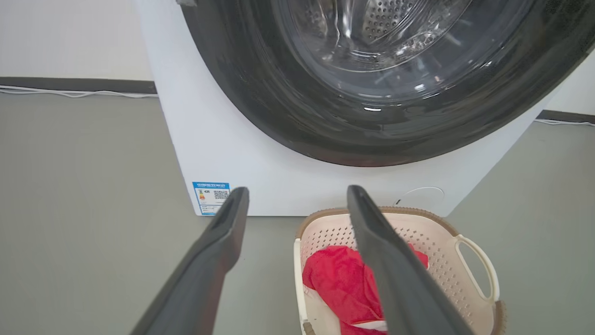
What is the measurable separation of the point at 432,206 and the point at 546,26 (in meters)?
0.437

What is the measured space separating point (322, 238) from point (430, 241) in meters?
0.232

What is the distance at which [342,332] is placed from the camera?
0.439 m

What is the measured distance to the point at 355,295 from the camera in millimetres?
474

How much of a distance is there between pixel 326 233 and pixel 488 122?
35.2cm

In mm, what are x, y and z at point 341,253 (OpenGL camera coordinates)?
(96, -189, -540)

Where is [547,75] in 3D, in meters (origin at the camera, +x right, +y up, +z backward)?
(0.357, 0.132, -0.334)

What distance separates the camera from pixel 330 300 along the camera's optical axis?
46.7 cm

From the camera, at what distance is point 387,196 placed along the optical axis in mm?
597

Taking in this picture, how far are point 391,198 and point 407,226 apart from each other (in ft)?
0.317

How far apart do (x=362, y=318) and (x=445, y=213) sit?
1.294 ft

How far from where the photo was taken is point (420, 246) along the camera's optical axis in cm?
53.1

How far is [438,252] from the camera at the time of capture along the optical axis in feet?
1.650

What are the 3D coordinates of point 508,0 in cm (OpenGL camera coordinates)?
(29.6, 23.5, -33.1)

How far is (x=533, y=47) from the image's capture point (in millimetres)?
330

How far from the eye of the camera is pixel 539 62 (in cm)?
32.8

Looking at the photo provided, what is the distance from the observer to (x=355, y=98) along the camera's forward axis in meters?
0.407
